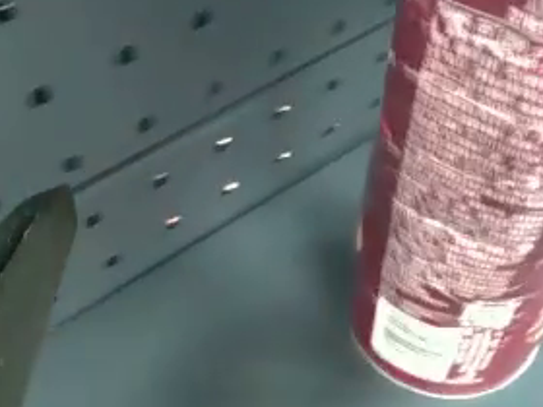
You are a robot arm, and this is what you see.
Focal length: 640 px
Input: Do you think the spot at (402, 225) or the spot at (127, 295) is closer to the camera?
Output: the spot at (402, 225)
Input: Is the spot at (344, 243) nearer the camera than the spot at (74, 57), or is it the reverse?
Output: the spot at (74, 57)
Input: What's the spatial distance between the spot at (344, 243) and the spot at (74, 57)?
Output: 12.4 cm
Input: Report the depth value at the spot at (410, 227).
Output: 14.0 cm
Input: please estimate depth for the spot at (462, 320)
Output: 15.0 cm
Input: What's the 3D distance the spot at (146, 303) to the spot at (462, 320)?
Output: 12.1 cm
